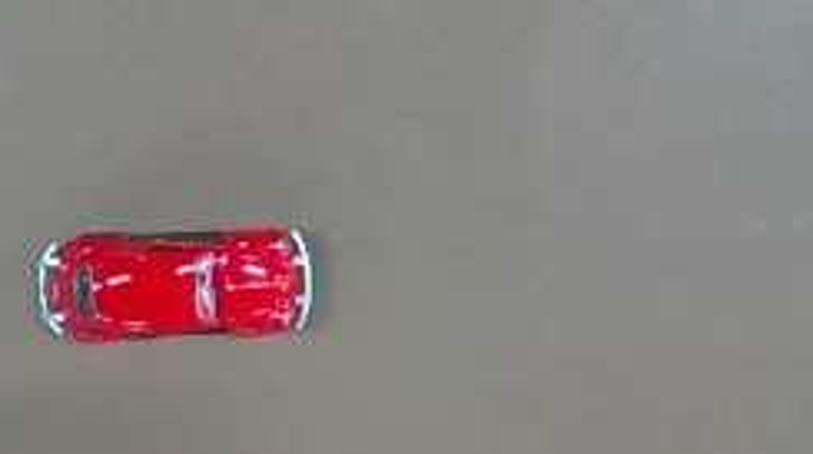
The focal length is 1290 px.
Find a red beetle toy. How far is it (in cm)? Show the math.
Pixel: (180, 289)
Opposite edges: (41, 288), (313, 281)
Span in pixels = √((313 − 41)² + (288 − 281)²) = 272 px
True span ≈ 11.7 cm
Distance = focal length × true span ÷ span in pixels = 1290 × 11.7 ÷ 272 = 55.5 cm
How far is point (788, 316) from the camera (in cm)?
55.7
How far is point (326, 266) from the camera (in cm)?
55.6
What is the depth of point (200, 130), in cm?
54.5
